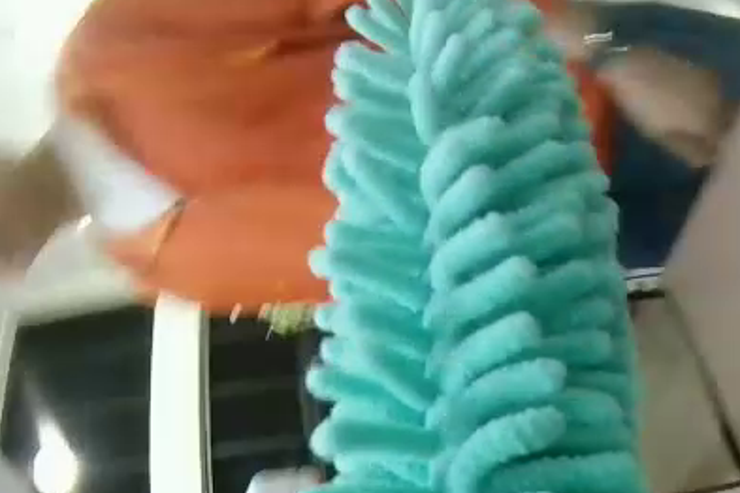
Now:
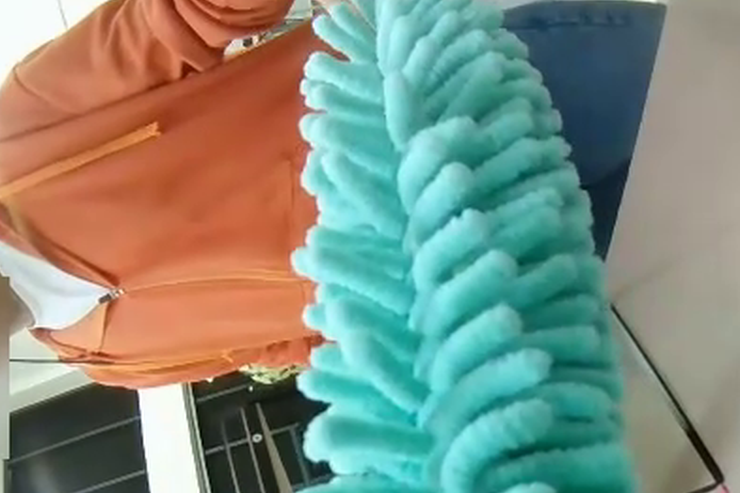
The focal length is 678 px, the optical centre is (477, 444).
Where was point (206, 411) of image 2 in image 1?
[218, 351]
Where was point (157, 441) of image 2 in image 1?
[164, 368]
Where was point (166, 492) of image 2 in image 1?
[166, 422]
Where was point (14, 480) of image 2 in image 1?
[15, 394]
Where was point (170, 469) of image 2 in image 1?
[173, 399]
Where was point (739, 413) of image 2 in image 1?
out of view
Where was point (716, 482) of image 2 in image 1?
out of view
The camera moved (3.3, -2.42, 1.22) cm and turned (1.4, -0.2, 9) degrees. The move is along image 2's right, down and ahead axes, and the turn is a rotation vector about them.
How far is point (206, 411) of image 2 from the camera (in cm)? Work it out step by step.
In image 1: (218, 351)
Lens distortion: too large to triangulate
Depth ~ 632.4 cm
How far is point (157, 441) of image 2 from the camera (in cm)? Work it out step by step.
In image 1: (164, 368)
Lens distortion: too large to triangulate
Depth ~ 605.6 cm
